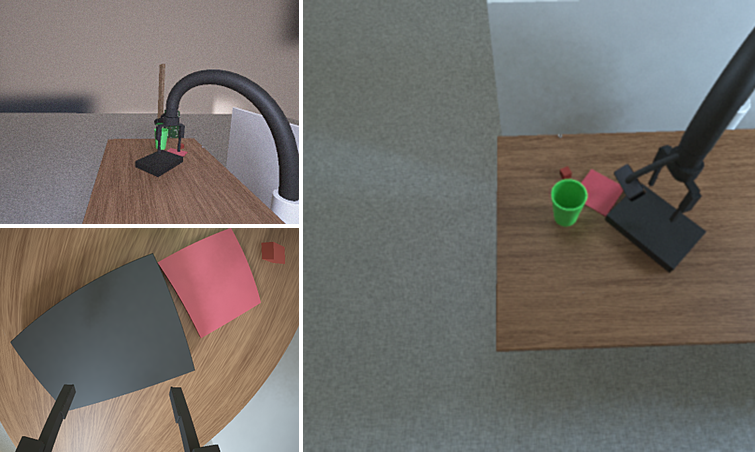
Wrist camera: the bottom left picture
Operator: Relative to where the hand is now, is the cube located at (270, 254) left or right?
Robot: Right
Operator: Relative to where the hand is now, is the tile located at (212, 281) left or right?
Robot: Right
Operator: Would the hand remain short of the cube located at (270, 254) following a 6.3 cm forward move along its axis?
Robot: Nope
